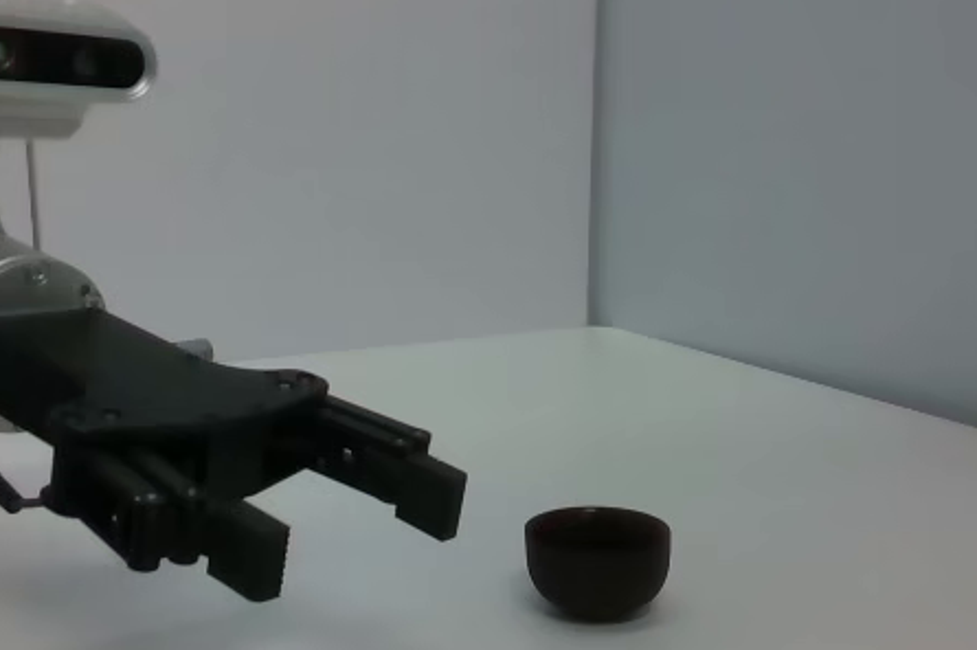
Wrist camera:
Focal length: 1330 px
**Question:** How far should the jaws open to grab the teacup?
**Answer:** 4.8 centimetres.

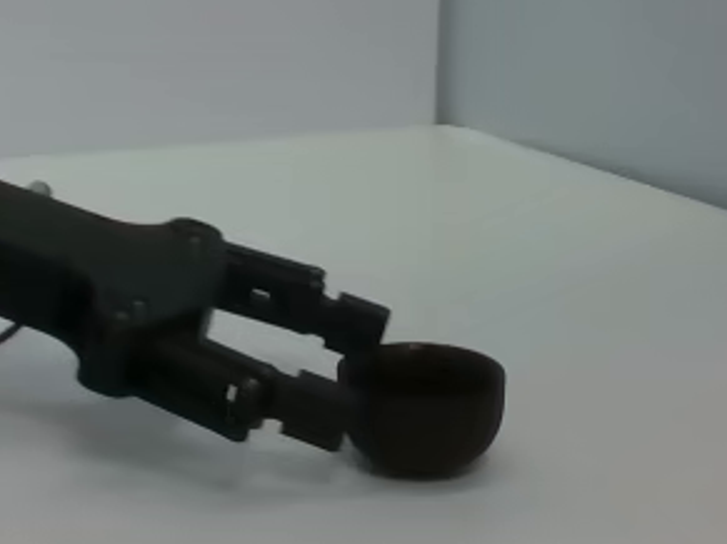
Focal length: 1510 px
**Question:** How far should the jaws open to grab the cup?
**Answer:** 4.6 centimetres.

